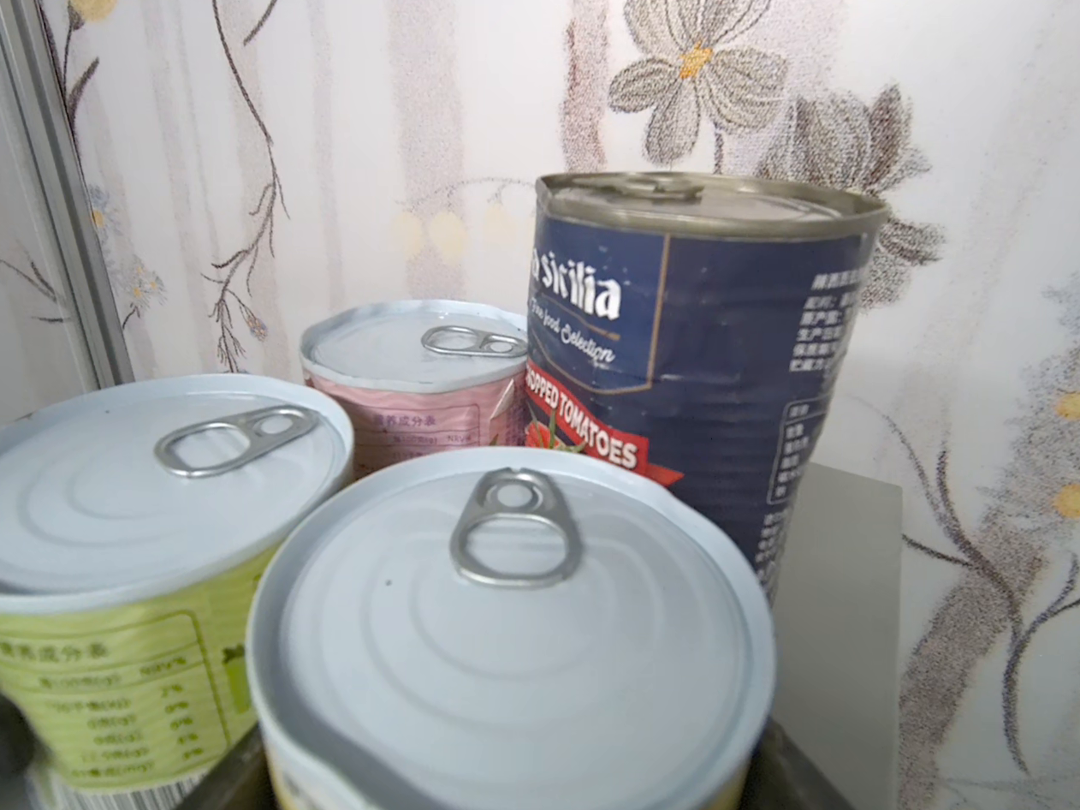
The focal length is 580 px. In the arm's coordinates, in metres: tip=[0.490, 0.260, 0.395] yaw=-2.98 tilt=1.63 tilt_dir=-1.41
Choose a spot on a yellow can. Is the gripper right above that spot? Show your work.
Yellow can: pixel (514, 630)
Where the gripper would land: (505, 746)
Gap right in the image ≈ 0.001 m
Gap up in the image ≈ -0.003 m
Image right, in the arm's axes = (cos(yaw), sin(yaw)) = (cos(-2.98), sin(-2.98)) = (-0.987, -0.161)
Image up, in the arm's axes = (-sin(yaw), cos(yaw)) = (0.161, -0.987)
Move = gap right × image right + gap up × image up = 0.001 × (-0.987, -0.161) + (-0.003) × (0.161, -0.987) = (-0.001, 0.003) m
Target = tip + move = (0.490, 0.260) + (-0.001, 0.003) = (0.489, 0.263) m
Length of the move = √((-0.001)² + 0.003²) = 0.003 m
Lined up (within 0.02 m)? 0.003 < 0.02, so yes
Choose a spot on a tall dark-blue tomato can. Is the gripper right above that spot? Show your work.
Tall dark-blue tomato can: pixel (697, 280)
Where the gripper would land: (505, 746)
Gap right in the image ≈ 0.032 m
Gap up in the image ≈ 0.037 m
Image right, in the arm's axes = (cos(yaw), sin(yaw)) = (cos(-2.98), sin(-2.98)) = (-0.987, -0.161)
Image up, in the arm's axes = (-sin(yaw), cos(yaw)) = (0.161, -0.987)
Move = gap right × image right + gap up × image up = 0.032 × (-0.987, -0.161) + 0.037 × (0.161, -0.987) = (-0.026, -0.042) m
Target = tip + move = (0.490, 0.260) + (-0.026, -0.042) = (0.464, 0.218) m
Length of the move = √((-0.026)² + (-0.042)²) = 0.049 m
Lined up (within 0.02 m)? 0.049 ≥ 0.02, so no
